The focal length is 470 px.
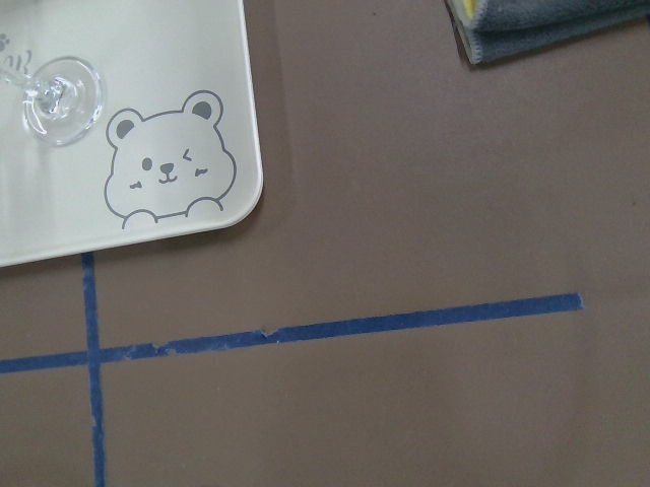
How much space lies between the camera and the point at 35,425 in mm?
341

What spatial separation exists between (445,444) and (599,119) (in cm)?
21.8

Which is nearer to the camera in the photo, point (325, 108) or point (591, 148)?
point (591, 148)

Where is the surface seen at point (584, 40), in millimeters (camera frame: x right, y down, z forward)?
(161, -126, 291)

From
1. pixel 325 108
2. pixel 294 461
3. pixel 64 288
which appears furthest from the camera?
pixel 64 288

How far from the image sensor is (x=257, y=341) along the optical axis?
1.027 ft

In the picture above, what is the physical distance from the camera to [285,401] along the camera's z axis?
30.5 centimetres

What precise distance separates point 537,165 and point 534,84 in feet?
0.172

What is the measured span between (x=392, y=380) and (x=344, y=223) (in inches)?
4.11

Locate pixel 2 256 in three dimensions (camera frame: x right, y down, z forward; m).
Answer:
(-0.248, 0.011, 0.358)

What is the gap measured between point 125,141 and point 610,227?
0.332 m

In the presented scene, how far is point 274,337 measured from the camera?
31.1cm

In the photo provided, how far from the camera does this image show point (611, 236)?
276 mm

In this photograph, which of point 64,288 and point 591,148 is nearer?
point 591,148

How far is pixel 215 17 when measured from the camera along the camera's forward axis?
34.5 centimetres

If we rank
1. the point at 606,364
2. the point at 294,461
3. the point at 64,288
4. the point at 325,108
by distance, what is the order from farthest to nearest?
the point at 64,288
the point at 325,108
the point at 294,461
the point at 606,364

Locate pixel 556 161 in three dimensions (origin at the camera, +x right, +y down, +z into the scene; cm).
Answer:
(14.0, -4.9, 28.7)

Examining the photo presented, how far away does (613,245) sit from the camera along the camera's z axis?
0.903 feet

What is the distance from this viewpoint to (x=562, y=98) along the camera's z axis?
0.290m

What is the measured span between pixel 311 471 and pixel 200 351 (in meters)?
0.106

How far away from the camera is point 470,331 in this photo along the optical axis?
0.939ft

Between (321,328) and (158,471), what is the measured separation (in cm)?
14.9
